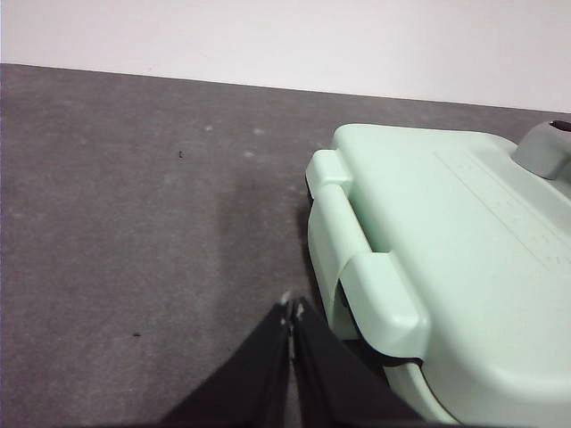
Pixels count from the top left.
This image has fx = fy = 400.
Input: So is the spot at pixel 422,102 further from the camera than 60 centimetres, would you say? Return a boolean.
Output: true
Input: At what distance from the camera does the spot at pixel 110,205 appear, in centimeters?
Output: 34.6
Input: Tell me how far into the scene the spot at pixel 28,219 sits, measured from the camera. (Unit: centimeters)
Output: 31.6
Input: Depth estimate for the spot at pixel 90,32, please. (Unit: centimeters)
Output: 59.7
